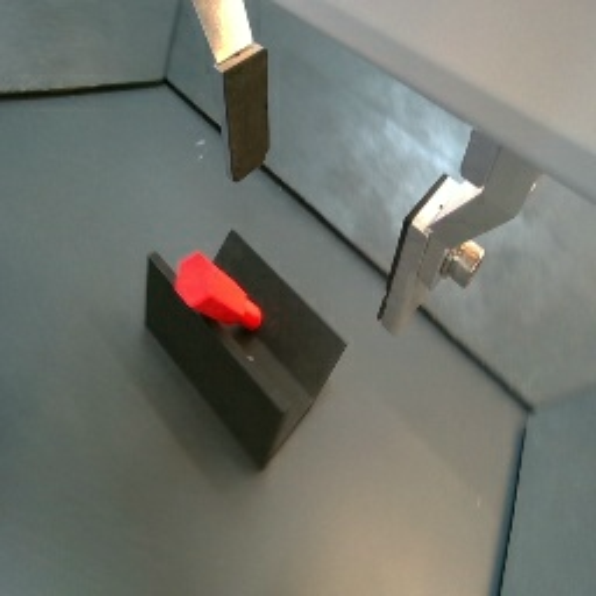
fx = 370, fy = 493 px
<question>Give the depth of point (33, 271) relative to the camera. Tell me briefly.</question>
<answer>Estimated at 26.4 centimeters.</answer>
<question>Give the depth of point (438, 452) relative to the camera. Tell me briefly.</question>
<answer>Estimated at 28.6 centimeters.</answer>
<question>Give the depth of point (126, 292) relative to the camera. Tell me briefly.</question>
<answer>Estimated at 28.0 centimeters.</answer>
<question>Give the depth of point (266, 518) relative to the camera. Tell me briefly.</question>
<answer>Estimated at 21.5 centimeters.</answer>
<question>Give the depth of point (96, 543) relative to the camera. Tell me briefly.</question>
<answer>Estimated at 18.1 centimeters.</answer>
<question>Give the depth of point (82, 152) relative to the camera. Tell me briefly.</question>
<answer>Estimated at 36.5 centimeters.</answer>
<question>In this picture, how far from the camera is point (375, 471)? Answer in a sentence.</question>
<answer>The camera is 25.7 centimeters from point (375, 471).</answer>
